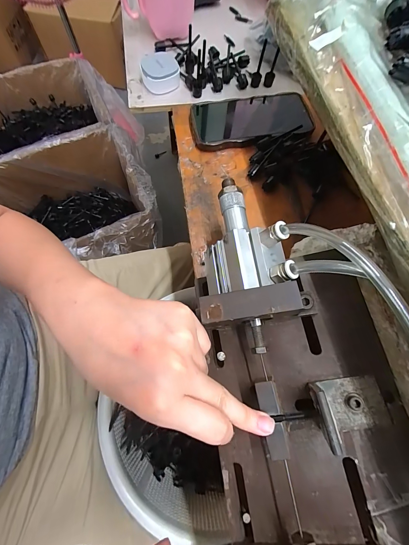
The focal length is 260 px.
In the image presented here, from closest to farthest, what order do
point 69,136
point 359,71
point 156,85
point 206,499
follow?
point 359,71 → point 156,85 → point 206,499 → point 69,136

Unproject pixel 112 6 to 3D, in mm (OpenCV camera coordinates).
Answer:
(-407, -1174, 1038)

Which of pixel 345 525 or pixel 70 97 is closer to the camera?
pixel 345 525

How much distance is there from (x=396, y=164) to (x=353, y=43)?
116 millimetres

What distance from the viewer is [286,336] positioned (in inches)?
9.38

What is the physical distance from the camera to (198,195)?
328mm

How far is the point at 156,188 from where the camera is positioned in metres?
1.25

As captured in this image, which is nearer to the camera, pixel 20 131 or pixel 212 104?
pixel 212 104

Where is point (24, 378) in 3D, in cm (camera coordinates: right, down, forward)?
(-21.9, 12.7, 31.4)

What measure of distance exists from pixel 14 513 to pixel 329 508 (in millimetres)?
342

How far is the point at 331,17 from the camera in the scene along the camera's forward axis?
0.21 m

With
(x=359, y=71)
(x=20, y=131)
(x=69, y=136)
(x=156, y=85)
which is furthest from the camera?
(x=20, y=131)

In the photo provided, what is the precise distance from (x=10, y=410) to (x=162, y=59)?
0.50 meters

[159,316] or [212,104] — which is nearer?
[159,316]

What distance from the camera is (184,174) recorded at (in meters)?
0.34

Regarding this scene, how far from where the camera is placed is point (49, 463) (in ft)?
1.09

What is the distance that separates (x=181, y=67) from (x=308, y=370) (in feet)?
1.51

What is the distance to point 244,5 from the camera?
0.46 m

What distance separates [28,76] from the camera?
0.76 meters

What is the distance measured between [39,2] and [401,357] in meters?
1.14

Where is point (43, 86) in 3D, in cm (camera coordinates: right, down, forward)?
(-53.6, -62.1, 79.4)

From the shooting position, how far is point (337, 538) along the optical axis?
20.1 centimetres

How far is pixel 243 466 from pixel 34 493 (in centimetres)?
27.5
